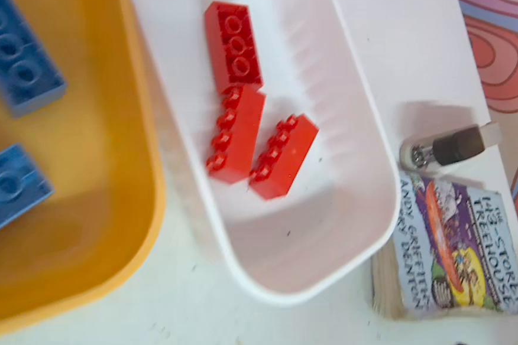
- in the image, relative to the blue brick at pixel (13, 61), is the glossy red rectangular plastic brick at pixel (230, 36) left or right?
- Right
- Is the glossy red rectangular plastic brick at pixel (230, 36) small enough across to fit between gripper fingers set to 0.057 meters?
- Yep
